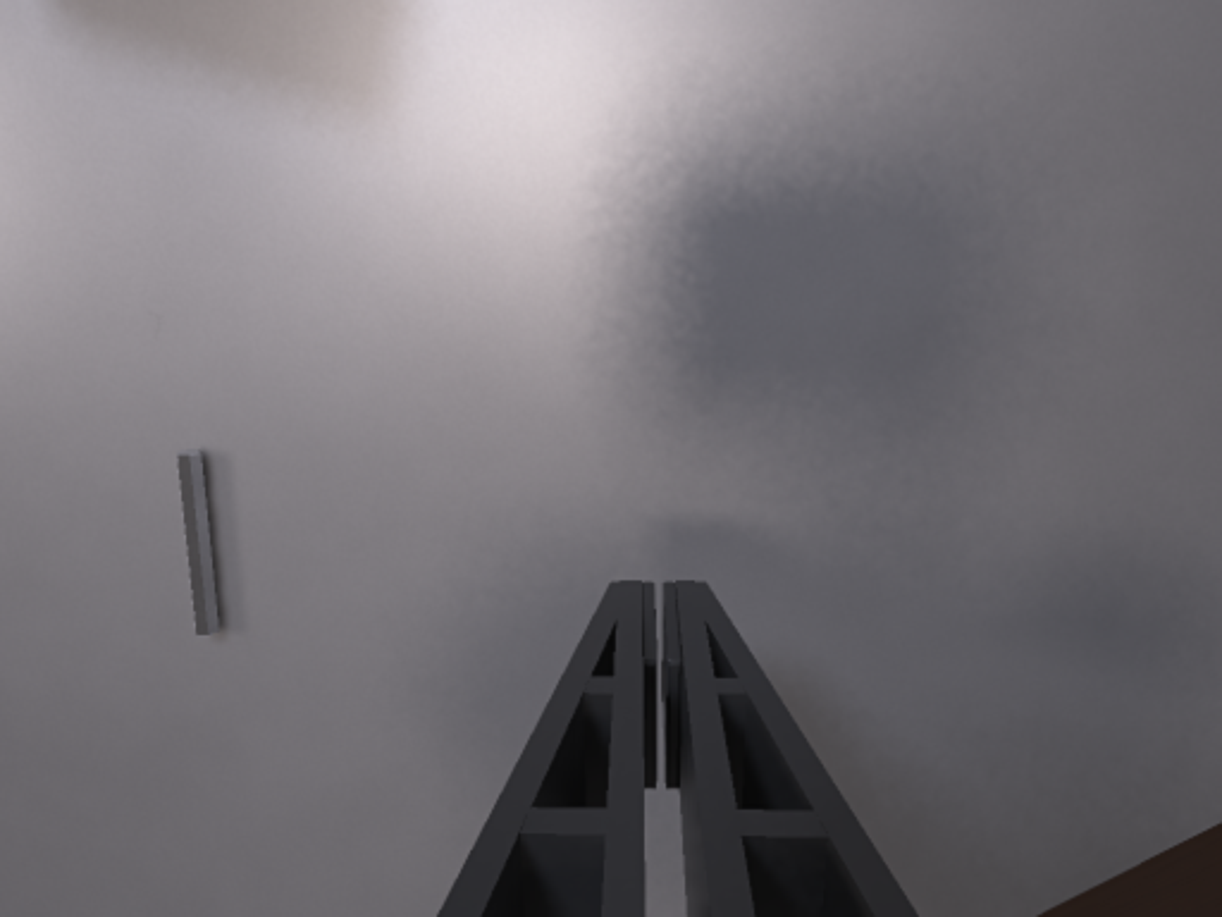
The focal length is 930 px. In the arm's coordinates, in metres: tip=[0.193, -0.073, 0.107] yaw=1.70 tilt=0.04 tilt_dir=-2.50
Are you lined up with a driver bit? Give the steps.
Driver bit: pixel (196, 540)
Where the gripper would land: (657, 524)
Gap right in the image ≈ -0.080 m
Gap up in the image ≈ -0.003 m
Image right, in the arm's axes = (cos(yaw), sin(yaw)) = (cos(1.70), sin(1.70)) = (-0.129, 0.992)
Image up, in the arm's axes = (-sin(yaw), cos(yaw)) = (-0.992, -0.129)
Move = gap right * image right + gap up * image up = -0.080 * (-0.129, 0.992) + (-0.003) * (-0.992, -0.129) = (0.013, -0.079) m
Target = tip + move = (0.193, -0.073) + (0.013, -0.079) = (0.206, -0.152) m
Distance to move = sqrt(0.013^2 + (-0.079)^2) = 0.080 m
Lined up (within 0.02 m)? 0.080 >= 0.02, so no
